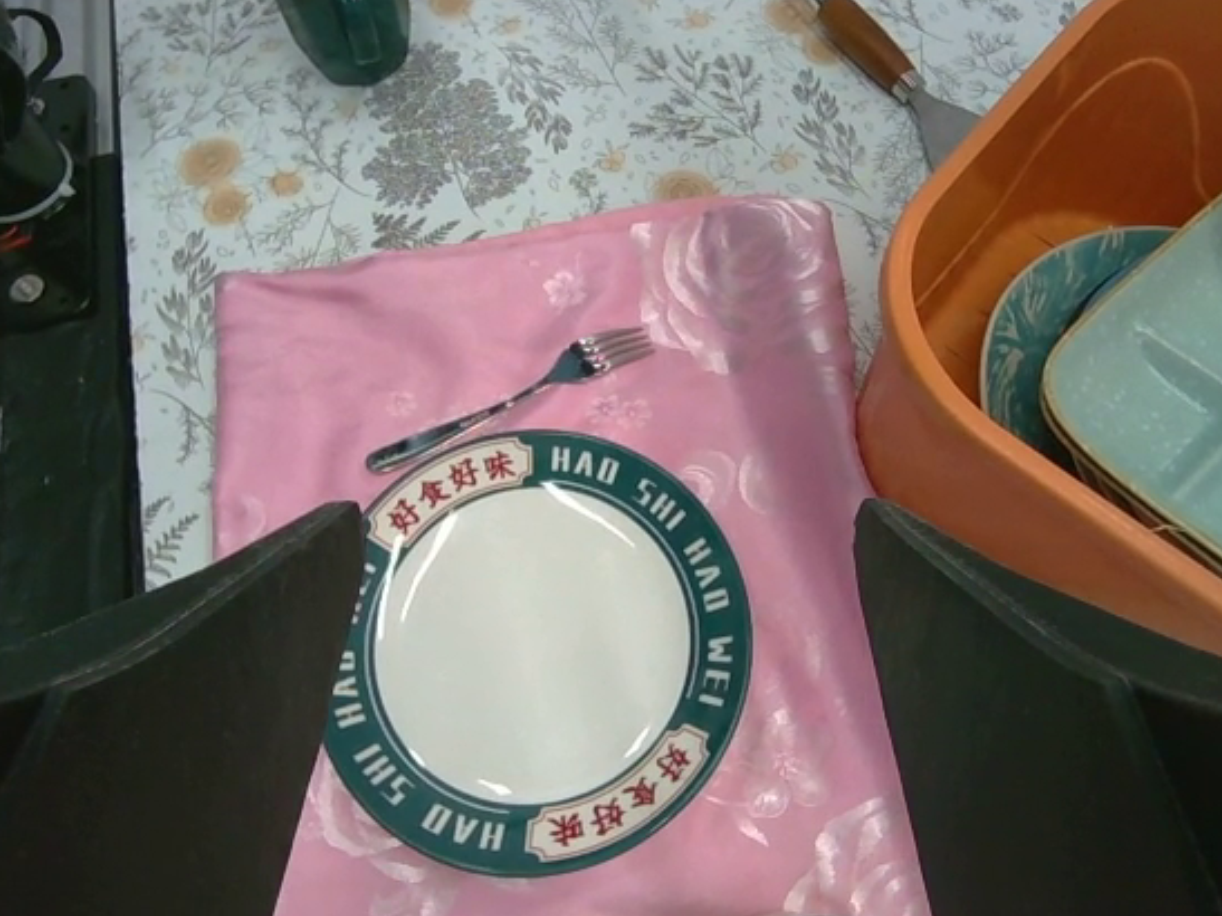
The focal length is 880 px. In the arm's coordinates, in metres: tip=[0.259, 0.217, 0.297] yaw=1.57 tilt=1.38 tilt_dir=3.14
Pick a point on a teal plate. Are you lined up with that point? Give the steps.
Teal plate: pixel (1077, 271)
Where the gripper would land if lowered vertically: (614, 749)
Error right in the image ≈ 0.234 m
Error up in the image ≈ 0.218 m
Image right, in the arm's axes = (cos(yaw), sin(yaw)) = (cos(1.57), sin(1.57)) = (0.001, 1.000)
Image up, in the arm's axes = (-sin(yaw), cos(yaw)) = (-1.000, 0.001)
Move = error right * image right + error up * image up = 0.234 * (0.001, 1.000) + 0.218 * (-1.000, 0.001) = (-0.218, 0.234) m
New position = tip + move = (0.259, 0.217) + (-0.218, 0.234) = (0.041, 0.451) m
Distance to move = sqrt((-0.218)^2 + 0.234^2) = 0.320 m
Lined up (within 0.02 m)? 0.320 >= 0.02, so no
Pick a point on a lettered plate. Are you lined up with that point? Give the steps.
Lettered plate: pixel (541, 680)
Where the gripper would land if lowered vertically: (614, 749)
Error right in the image ≈ -0.034 m
Error up in the image ≈ 0.030 m
Image right, in the arm's axes = (cos(yaw), sin(yaw)) = (cos(1.57), sin(1.57)) = (0.001, 1.000)
Image up, in the arm's axes = (-sin(yaw), cos(yaw)) = (-1.000, 0.001)
Move = error right * image right + error up * image up = -0.034 * (0.001, 1.000) + 0.030 * (-1.000, 0.001) = (-0.030, -0.034) m
New position = tip + move = (0.259, 0.217) + (-0.030, -0.034) = (0.229, 0.183) m
Distance to move = sqrt((-0.030)^2 + (-0.034)^2) = 0.045 m
Lined up (within 0.02 m)? 0.045 >= 0.02, so no
